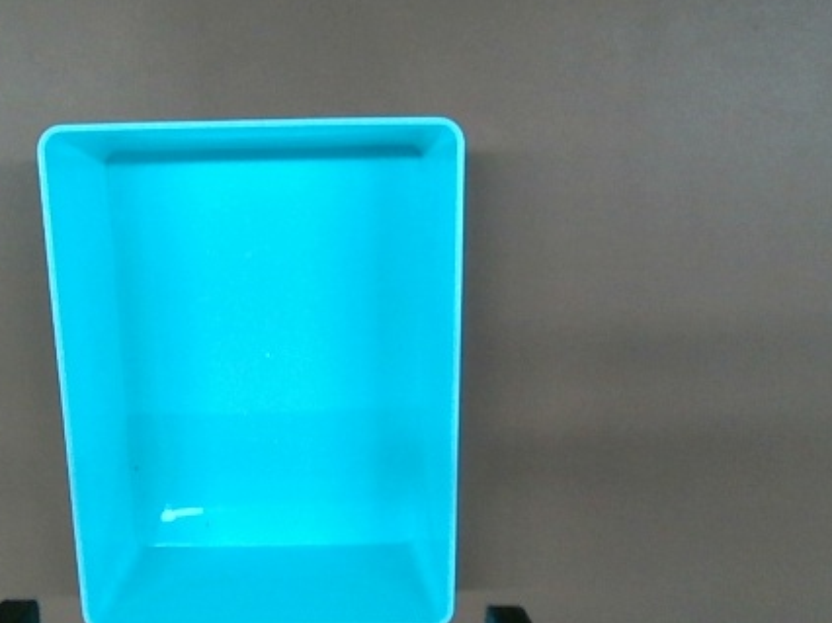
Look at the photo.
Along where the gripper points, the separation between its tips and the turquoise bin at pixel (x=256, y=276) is 0.374 metres.
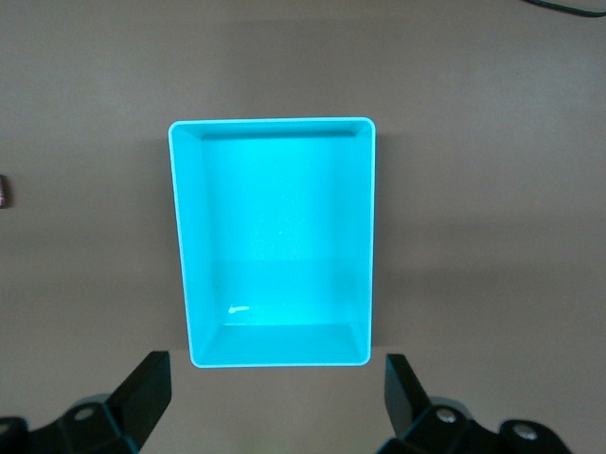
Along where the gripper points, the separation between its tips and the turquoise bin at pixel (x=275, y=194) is 0.374 metres.
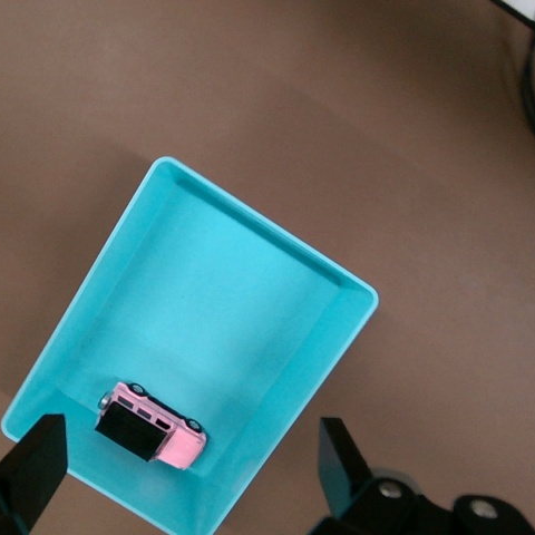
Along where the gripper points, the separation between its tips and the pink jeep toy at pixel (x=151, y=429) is 0.289 metres.
